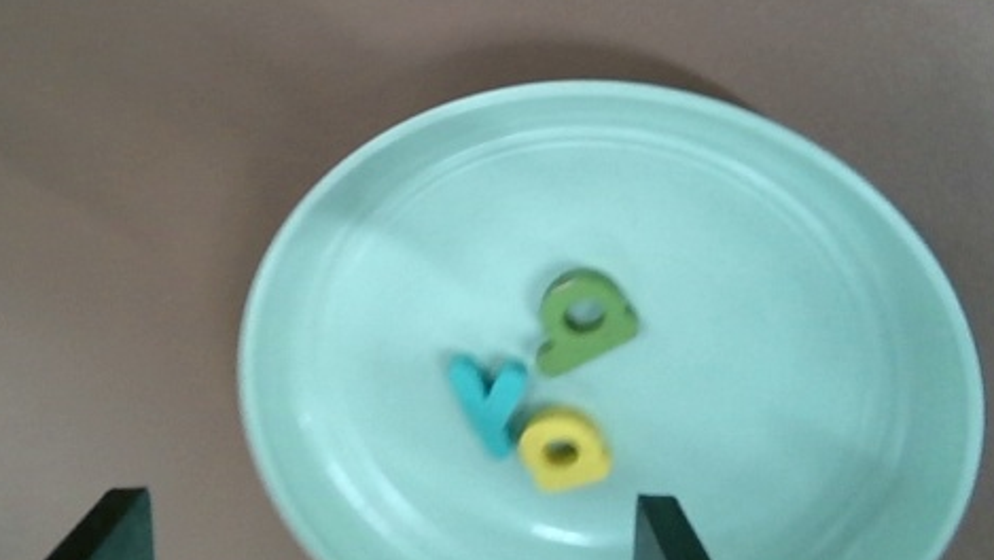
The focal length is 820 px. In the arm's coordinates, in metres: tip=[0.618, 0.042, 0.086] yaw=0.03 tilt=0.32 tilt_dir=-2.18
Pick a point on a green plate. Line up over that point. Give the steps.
Green plate: at (833, 232)
Spot straight below the gripper: (469, 313)
Offset right in the picture ≈ 0.094 m
Offset up in the picture ≈ 0.037 m
Picture right, in the arm's axes = (cos(yaw), sin(yaw)) = (cos(0.03), sin(0.03)) = (1.000, 0.030)
Picture up, in the arm's axes = (-sin(yaw), cos(yaw)) = (-0.030, 1.000)
Move = offset right × picture right + offset up × picture up = 0.094 × (1.000, 0.030) + 0.037 × (-0.030, 1.000) = (0.093, 0.040) m
Goal = tip + move = (0.618, 0.042) + (0.093, 0.040) = (0.711, 0.082) m
Length of the move = √(0.093² + 0.040²) = 0.101 m
Lined up already (within 0.02 m)? 0.101 ≥ 0.02, so no
